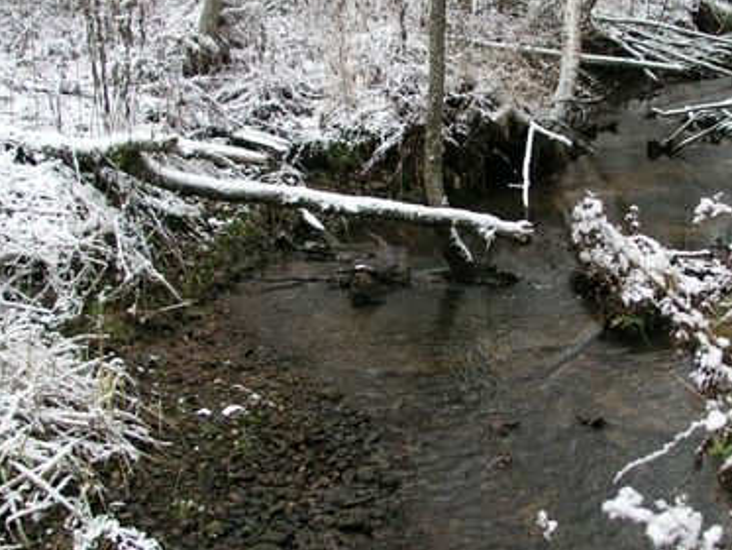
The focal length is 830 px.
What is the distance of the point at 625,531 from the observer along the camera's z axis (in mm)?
4259

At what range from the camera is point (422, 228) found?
853cm

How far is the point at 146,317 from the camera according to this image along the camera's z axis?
621 cm

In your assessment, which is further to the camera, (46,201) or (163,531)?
(46,201)

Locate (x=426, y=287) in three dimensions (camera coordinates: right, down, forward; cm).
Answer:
(55, 11, 731)

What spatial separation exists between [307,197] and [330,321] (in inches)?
39.5

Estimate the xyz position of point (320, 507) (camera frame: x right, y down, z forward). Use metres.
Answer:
(-0.24, 1.28, 4.58)

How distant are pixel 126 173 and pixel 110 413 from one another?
2587 mm

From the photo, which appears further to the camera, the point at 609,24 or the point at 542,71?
the point at 609,24

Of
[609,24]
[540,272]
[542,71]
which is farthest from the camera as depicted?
[609,24]

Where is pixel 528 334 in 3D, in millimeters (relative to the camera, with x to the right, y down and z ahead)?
(1300, 477, 6462)

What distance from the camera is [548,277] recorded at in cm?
745

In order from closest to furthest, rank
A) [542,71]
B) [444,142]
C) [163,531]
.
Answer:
[163,531]
[444,142]
[542,71]

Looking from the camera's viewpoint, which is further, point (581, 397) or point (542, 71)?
point (542, 71)

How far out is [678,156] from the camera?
398 inches

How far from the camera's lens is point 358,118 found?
8.76 m

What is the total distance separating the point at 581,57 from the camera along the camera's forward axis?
10863 millimetres

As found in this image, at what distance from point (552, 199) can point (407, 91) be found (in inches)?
78.6

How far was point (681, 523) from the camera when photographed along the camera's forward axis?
6.45 feet

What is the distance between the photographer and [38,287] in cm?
608

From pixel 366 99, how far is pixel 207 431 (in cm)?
485

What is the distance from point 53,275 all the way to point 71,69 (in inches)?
123

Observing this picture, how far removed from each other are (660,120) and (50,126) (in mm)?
8372
